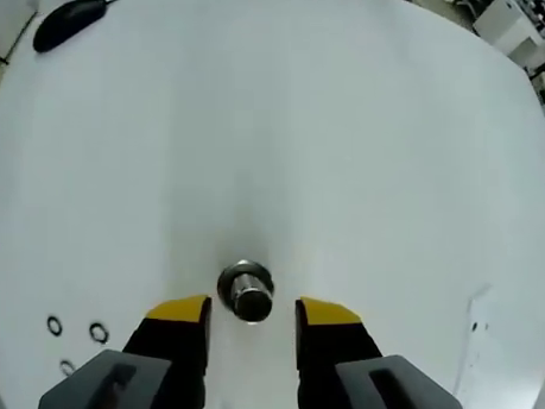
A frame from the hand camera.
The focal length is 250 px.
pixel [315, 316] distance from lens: 9.4 centimetres
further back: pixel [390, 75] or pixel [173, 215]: pixel [390, 75]
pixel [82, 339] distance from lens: 13.9 centimetres
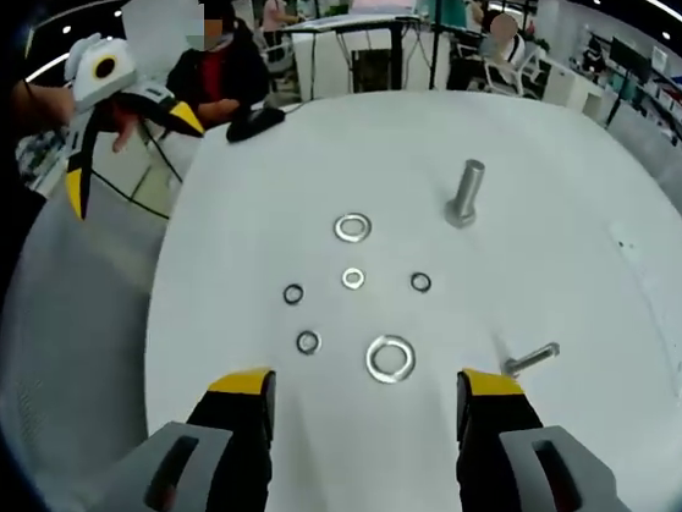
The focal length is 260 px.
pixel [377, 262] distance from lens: 22.1 centimetres
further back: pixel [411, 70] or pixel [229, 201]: pixel [411, 70]
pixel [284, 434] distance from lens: 14.5 centimetres
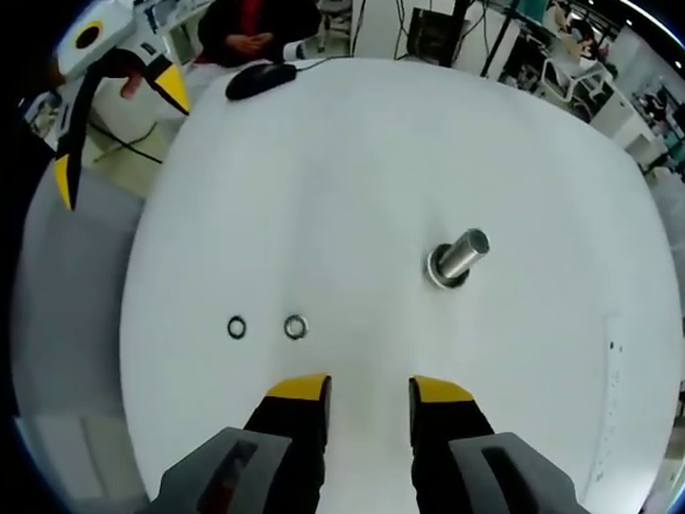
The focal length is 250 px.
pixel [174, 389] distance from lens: 16.1 centimetres
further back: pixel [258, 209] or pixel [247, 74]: pixel [247, 74]
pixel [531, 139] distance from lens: 26.1 centimetres
